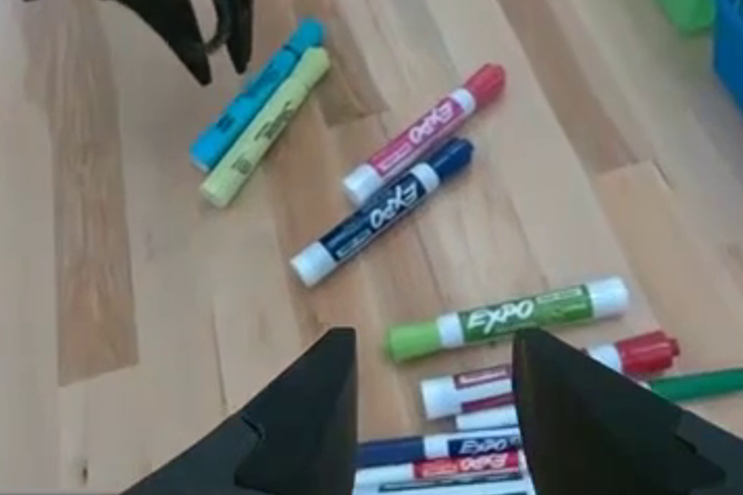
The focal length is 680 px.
Query: In the horizontal range covered by the blue dry-erase marker at pixel (x=223, y=134) and the pink marker at pixel (x=473, y=96), is the pink marker at pixel (x=473, y=96) at the left or right end?
Result: Right.
Query: To push the blue dry-erase marker at pixel (x=223, y=134) closer to the pink marker at pixel (x=473, y=96), which way in the camera image should the gripper shove it, right or left?
Result: Right.
